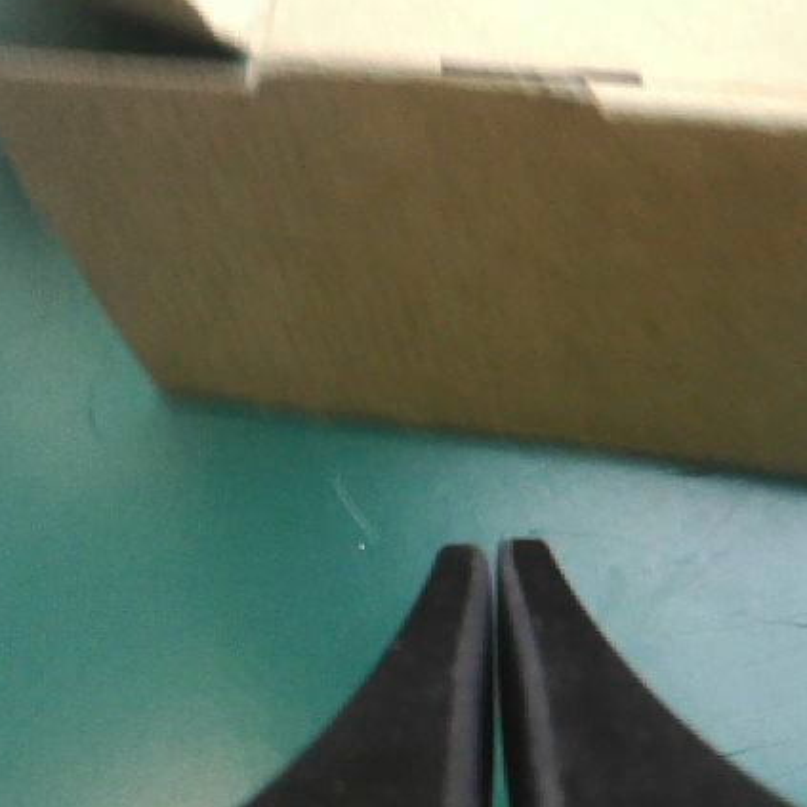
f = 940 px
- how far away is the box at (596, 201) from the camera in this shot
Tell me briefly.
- 16.9 cm.
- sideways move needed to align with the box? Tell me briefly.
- From here, 2.0 cm right.
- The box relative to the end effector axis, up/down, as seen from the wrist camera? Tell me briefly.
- 4.0 cm up.
